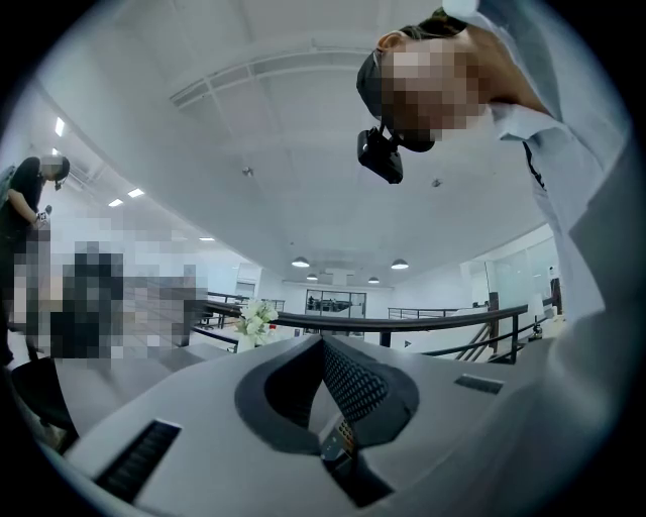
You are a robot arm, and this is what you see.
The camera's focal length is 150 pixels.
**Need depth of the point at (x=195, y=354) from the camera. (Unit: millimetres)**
554

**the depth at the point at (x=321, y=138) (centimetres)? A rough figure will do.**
215

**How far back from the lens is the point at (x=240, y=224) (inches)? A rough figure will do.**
137

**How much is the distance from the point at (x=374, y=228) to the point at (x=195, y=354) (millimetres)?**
4602

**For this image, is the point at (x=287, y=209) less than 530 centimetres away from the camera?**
Yep.

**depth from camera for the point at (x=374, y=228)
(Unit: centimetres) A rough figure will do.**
438

